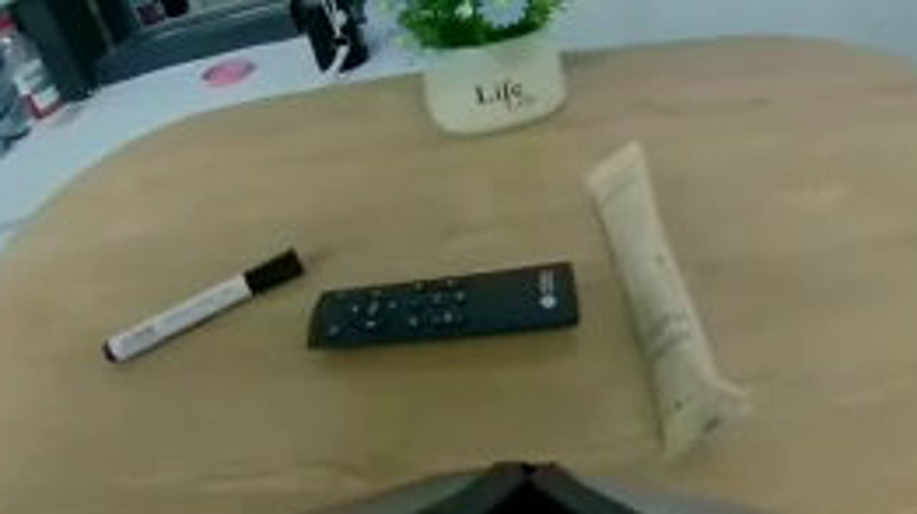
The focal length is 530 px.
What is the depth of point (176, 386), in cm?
27.5
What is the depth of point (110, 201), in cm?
44.5
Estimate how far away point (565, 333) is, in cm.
28.2
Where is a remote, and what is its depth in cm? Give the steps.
Pixel: (439, 312)
Edge pixels: (310, 324), (575, 294)
Size in pixels = sqrt((575 - 310)^2 + (324 - 294)^2) = 267 px
Physical size: about 15.0 cm
Depth = focal length * physical size / size in pixels = 530 * 15.0 / 267 = 29.8 cm
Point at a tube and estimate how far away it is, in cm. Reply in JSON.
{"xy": [656, 298], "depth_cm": 28.5}
